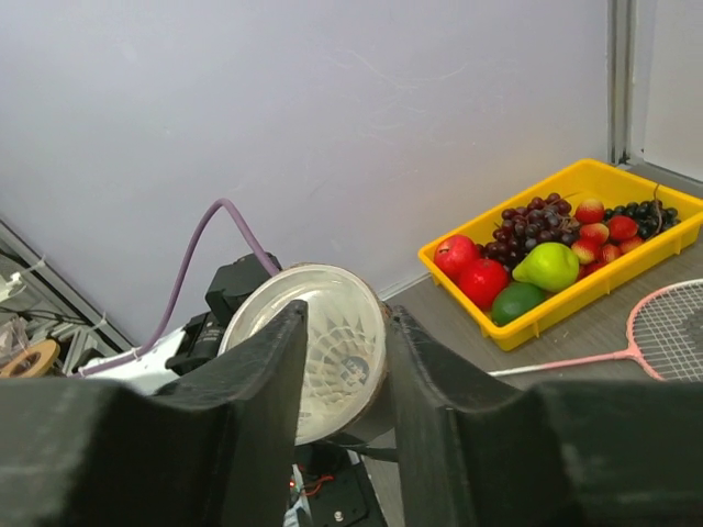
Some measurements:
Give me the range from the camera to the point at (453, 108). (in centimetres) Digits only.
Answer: 73
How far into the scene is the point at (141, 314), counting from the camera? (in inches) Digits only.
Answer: 29
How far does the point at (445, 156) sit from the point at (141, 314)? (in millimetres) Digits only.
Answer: 605
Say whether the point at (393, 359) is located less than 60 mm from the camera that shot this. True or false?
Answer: False
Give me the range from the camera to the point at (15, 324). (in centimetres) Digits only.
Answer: 92
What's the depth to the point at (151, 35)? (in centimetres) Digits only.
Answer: 55
